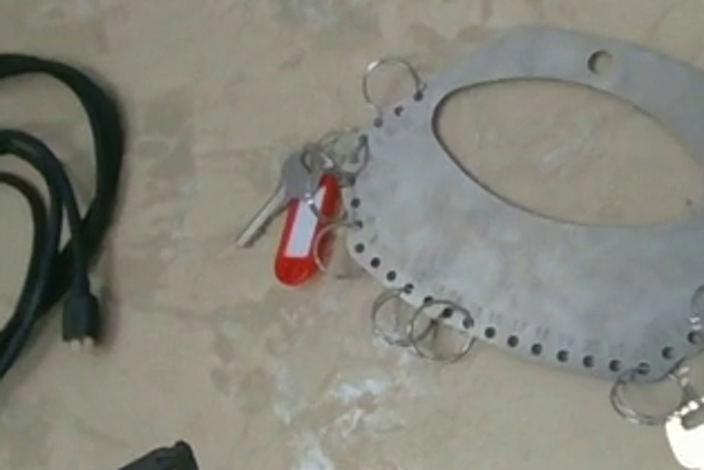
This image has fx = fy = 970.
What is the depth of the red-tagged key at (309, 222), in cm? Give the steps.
Actual span ~ 4.5 cm
Endpoints: (295, 285), (320, 176)
Apparent span = sqrt((320 - 295)**2 + (285 - 176)**2) = 112 px
Distance from the camera = focal length * actual span / apparent span = 970 * 4.5 / 112 = 39.0 cm
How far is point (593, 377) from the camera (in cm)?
32.8
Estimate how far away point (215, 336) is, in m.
0.399
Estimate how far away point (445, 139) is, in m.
0.378
